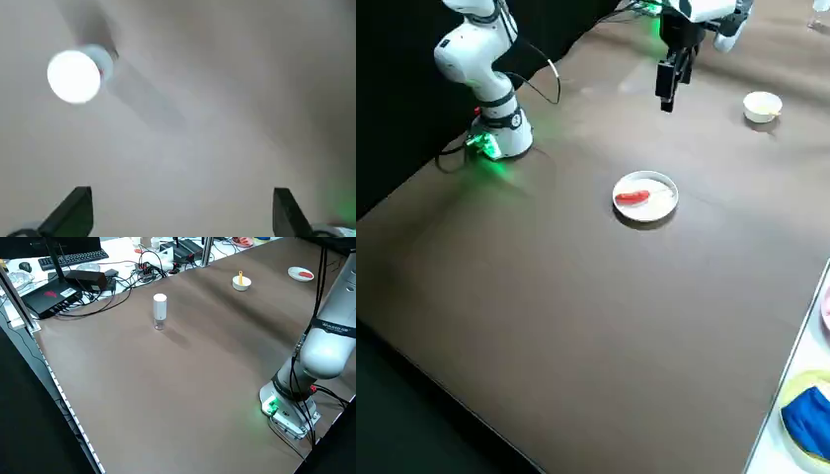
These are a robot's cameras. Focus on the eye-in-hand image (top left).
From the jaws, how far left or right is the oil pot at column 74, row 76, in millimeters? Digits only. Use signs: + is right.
-143
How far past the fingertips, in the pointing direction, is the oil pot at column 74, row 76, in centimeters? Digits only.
21
